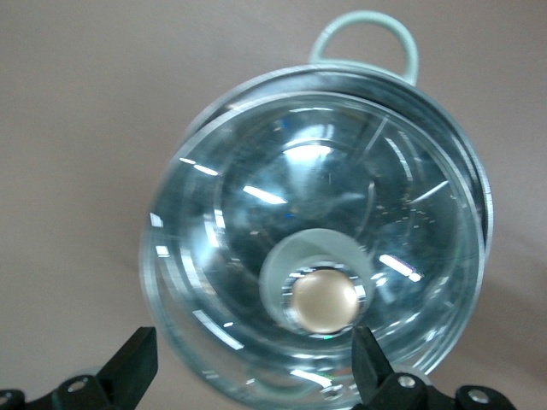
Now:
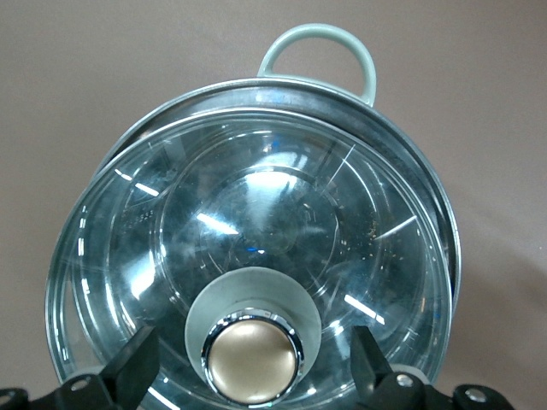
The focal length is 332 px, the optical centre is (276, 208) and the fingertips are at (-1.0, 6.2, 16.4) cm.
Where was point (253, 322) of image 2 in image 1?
[323, 271]
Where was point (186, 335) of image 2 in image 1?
[267, 286]
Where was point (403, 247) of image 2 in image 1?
[436, 210]
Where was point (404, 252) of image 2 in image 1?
[437, 214]
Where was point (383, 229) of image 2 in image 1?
[416, 194]
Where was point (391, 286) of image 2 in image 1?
[425, 245]
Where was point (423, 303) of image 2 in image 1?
[455, 261]
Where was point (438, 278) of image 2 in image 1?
[470, 237]
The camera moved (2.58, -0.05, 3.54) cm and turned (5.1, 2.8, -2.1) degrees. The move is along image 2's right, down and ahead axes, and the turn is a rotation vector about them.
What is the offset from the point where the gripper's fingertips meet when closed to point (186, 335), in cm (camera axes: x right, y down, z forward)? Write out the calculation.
In image 1: (267, 286)
Lens distortion: small
Corrected for the turn = (267, 286) rotated by (-5.1, -2.8, 2.1) degrees = (247, 318)
Disparity in x = 247 − 186 = 61 px
Pixels from centre = 247 − 276 = -29 px
Depth = (focal length × move right − pixels from centre × move ahead) / disparity = (332 × 2.58 − (-29) × 3.54) / 61 = (856.56 − (-102.66)) / 61 = 959.22 / 61 = 15.7 cm
Right of the camera = (x − centre x) × depth / focal length = (186 − 276) × 15.7 / 332 = -4.3 cm
Down from the camera = (y − centre y) × depth / focal length = (335 − 208) × 15.7 / 332 = 6.0 cm
From the fingertips = (right, down, depth) − fingertips = (-4.3, 6.0, 15.7) − (-1.0, 6.2, 16.4) = (-3.3, -0.2, -0.7) cm
If I closed now, would that point be between the fingertips? maybe
